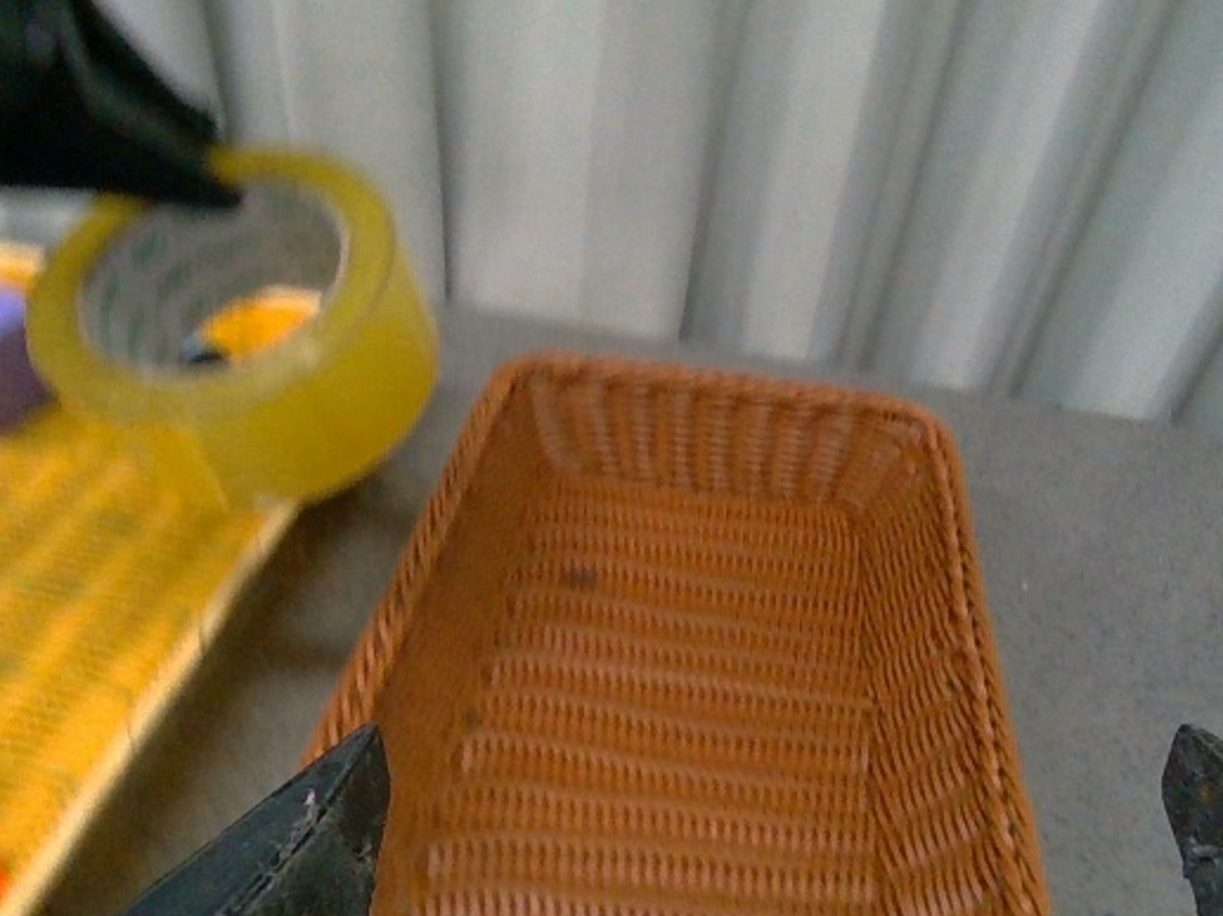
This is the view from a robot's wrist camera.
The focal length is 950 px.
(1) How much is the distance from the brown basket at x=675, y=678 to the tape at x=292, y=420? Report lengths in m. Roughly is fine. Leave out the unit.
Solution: 0.20
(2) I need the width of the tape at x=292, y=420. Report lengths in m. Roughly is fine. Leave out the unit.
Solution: 0.11
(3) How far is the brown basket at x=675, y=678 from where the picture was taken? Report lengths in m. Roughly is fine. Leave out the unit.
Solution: 0.42
